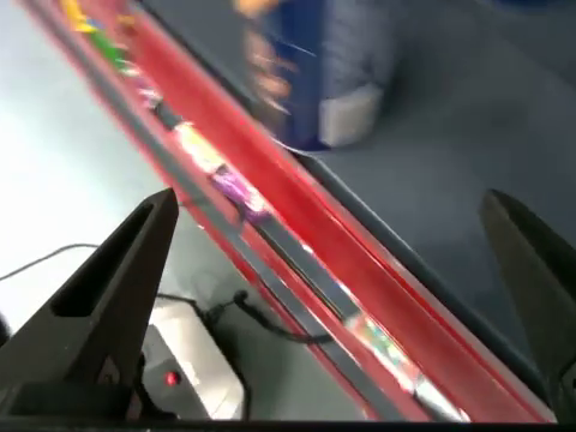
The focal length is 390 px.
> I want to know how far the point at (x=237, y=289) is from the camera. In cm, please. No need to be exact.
Approximately 111 cm.
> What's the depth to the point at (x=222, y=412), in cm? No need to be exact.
Approximately 88 cm.
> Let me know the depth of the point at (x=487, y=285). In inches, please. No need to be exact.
Approximately 7 in.
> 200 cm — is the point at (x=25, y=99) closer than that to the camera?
Yes.
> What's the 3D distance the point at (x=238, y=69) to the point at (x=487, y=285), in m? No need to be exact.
Approximately 0.18 m.
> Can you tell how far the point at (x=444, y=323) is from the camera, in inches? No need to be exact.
Approximately 7 in.
